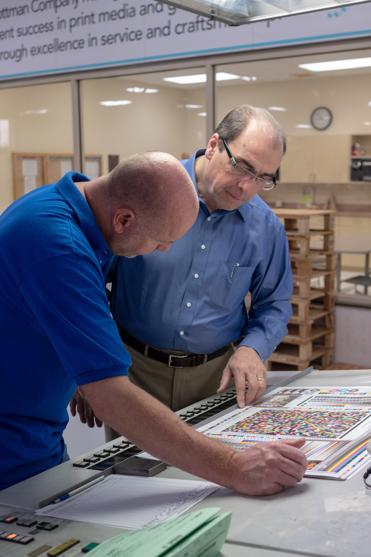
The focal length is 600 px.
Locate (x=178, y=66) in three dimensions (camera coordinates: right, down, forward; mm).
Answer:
(-63, -1856, 5274)

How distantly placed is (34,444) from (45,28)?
5.52 m

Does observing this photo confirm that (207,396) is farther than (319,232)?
No

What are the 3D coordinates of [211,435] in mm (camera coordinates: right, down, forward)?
(67, 404, 1535)

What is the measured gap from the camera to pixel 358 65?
15.7 ft

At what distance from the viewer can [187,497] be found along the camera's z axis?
3.95 feet

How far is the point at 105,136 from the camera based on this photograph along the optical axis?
20.9 ft

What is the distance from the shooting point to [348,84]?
5099 millimetres

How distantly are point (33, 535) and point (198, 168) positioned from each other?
143cm

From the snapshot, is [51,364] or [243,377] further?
[243,377]

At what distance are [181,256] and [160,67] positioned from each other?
148 inches

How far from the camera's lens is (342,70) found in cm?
499

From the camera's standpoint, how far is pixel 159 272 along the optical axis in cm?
204

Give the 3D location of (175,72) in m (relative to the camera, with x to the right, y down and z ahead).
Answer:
(-0.09, -1.89, 5.52)

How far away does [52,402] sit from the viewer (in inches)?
54.6

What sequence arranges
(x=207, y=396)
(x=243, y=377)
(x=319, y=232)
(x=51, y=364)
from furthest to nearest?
1. (x=319, y=232)
2. (x=207, y=396)
3. (x=243, y=377)
4. (x=51, y=364)

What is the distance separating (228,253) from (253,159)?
330 millimetres

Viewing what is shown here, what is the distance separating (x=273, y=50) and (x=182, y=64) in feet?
2.89

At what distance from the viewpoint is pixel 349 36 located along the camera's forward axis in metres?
4.36

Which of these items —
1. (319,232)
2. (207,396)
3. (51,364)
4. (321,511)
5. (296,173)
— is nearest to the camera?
(321,511)

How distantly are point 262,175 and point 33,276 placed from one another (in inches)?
42.3

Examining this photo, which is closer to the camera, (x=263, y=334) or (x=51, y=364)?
(x=51, y=364)

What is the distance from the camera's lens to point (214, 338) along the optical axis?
2079mm
